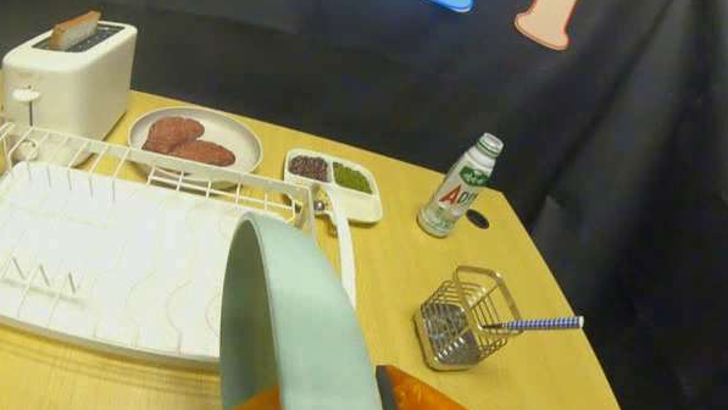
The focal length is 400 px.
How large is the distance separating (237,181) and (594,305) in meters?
0.995

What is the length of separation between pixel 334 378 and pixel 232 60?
0.779m

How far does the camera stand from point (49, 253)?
30.6 centimetres

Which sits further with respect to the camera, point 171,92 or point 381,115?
point 381,115

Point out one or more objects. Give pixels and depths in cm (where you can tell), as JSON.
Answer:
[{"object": "toaster", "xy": [71, 82], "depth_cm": 33.7}, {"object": "bottle", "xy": [461, 186], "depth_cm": 59.8}, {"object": "spoon", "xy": [537, 325], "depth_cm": 37.8}, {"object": "divided tray", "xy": [333, 181], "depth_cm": 63.6}, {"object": "pale green plate", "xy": [305, 371], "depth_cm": 8.9}, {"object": "small wire basket", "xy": [461, 320]}]

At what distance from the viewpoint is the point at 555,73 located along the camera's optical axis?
90.8 centimetres

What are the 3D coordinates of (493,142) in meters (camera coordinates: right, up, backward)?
(0.194, 0.109, -0.573)

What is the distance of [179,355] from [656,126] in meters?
1.148

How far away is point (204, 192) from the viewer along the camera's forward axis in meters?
0.492

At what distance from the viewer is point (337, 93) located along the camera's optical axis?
833mm

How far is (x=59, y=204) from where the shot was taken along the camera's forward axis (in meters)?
0.354

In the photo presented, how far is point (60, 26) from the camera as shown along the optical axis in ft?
1.122

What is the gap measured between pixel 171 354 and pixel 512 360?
40.6 cm

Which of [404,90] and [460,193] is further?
[404,90]

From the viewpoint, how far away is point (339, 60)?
0.783 m

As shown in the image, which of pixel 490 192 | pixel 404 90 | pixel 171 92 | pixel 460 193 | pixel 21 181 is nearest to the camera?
pixel 21 181

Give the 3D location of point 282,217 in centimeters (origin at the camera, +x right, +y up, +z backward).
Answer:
(-10.4, -1.8, -50.1)

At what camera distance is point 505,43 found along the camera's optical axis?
833mm
